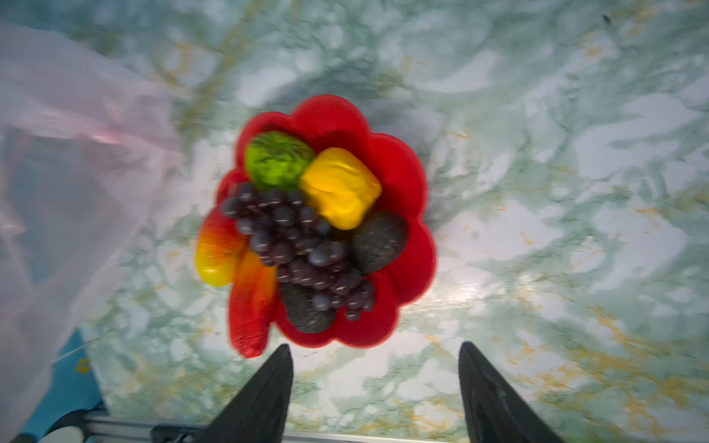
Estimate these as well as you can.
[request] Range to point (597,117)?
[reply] 22.4 cm
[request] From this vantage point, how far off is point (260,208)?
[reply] 22.6 cm
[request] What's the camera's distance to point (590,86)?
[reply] 22.2 cm
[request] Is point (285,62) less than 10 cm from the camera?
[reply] No
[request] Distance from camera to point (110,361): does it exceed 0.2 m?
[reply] Yes
